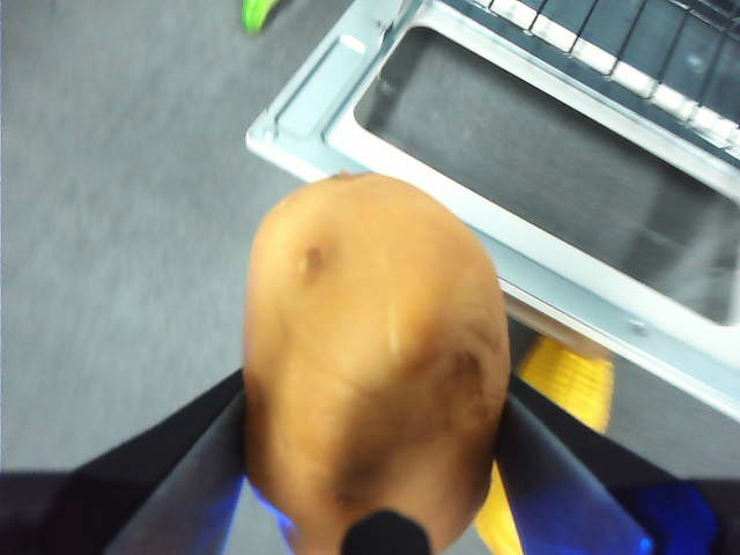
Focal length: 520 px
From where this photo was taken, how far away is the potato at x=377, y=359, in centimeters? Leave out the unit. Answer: 8.5
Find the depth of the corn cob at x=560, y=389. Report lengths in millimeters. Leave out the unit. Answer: 269
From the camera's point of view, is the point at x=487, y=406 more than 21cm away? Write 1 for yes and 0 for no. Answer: 0
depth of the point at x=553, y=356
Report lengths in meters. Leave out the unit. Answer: 0.281
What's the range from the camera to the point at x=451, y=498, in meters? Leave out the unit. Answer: 0.098
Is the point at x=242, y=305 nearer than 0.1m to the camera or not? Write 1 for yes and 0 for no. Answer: 0
